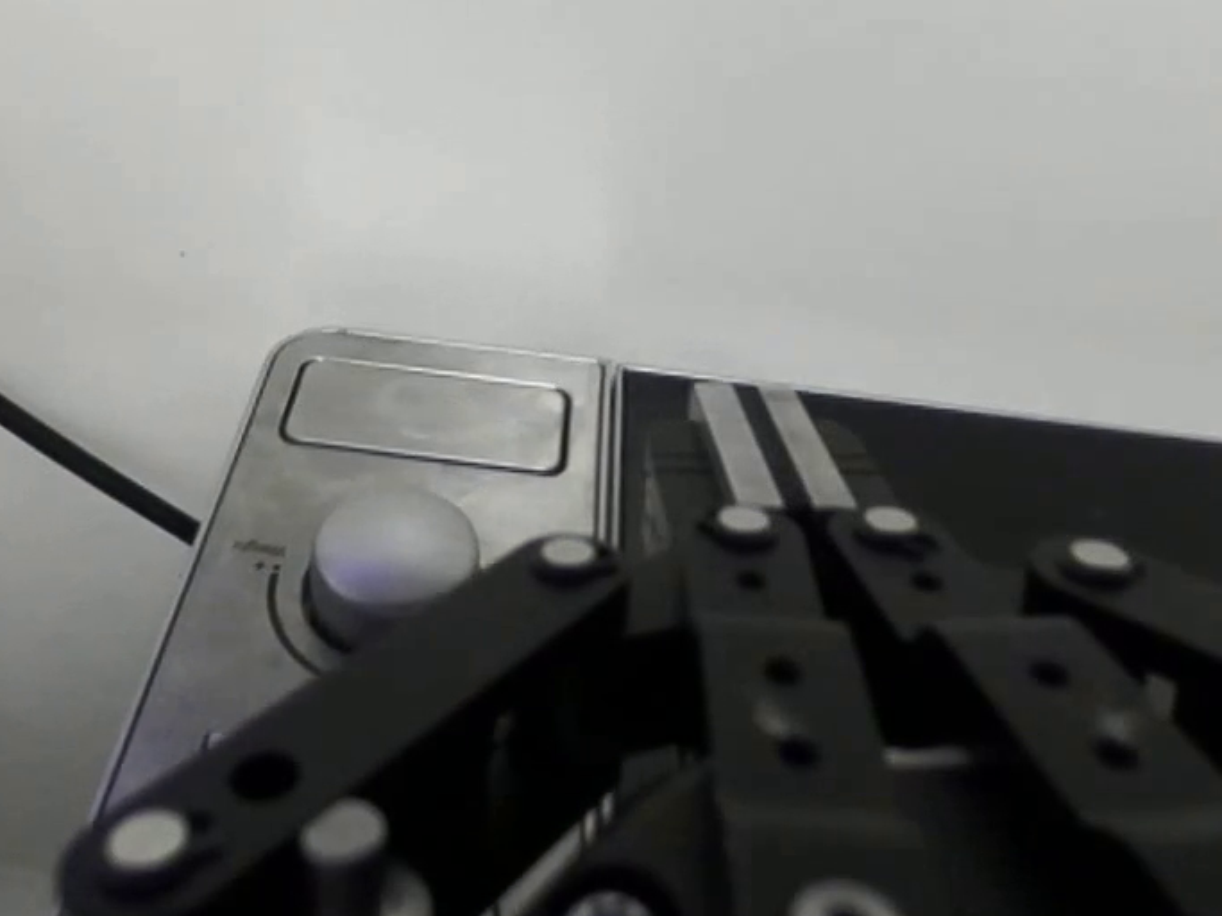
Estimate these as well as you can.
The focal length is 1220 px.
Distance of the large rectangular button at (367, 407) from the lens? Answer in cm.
26.5 cm

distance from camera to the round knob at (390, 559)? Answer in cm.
21.8 cm

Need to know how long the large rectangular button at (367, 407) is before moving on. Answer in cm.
6.0 cm

